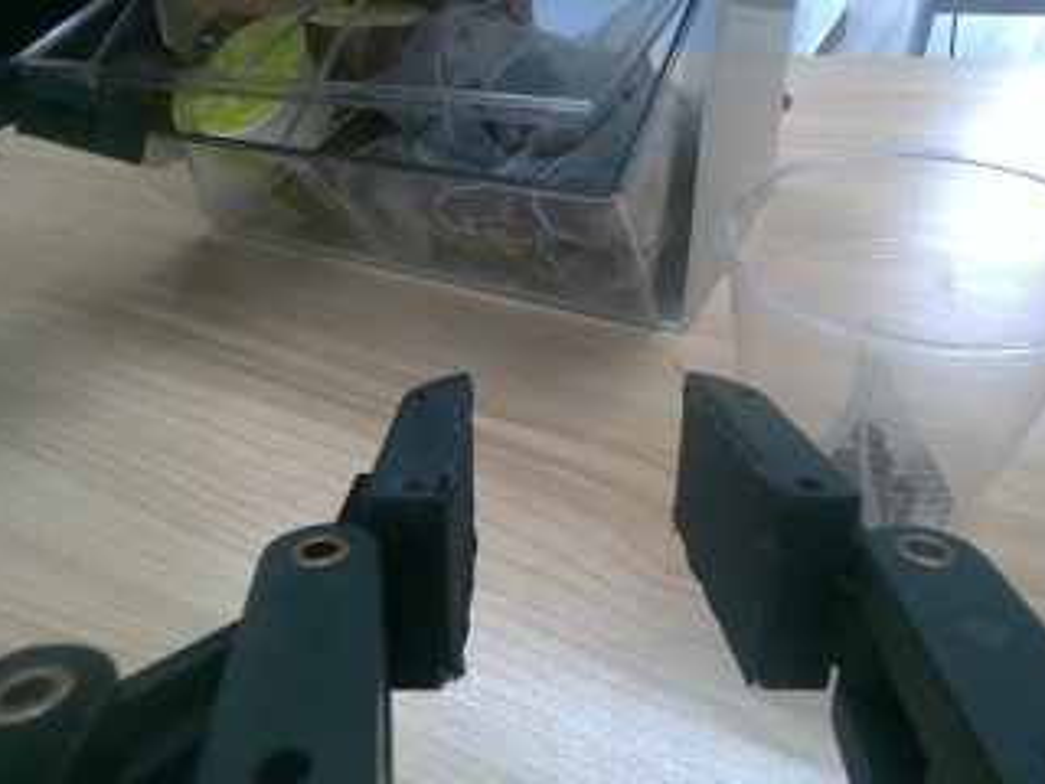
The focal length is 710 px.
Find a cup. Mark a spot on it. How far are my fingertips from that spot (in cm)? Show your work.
Where the fingertips would meet: at (574, 432), depth: about 11.2 cm
Cup: at (938, 272), depth: about 15.7 cm
Forward = object depth - fingertip depth = 15.7 - 11.2 = 4.5 cm
Right of the fingertips: about 8.5 cm
Down from the fingertips: about -3.3 cm
Straight-line distance = sqrt(forward^2 + right^2 + down^2) = sqrt(4.5^2 + 8.5^2 + (-3.3)^2) = 10.2 cm
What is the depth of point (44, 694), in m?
0.053
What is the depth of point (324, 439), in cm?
24.7
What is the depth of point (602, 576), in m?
0.193
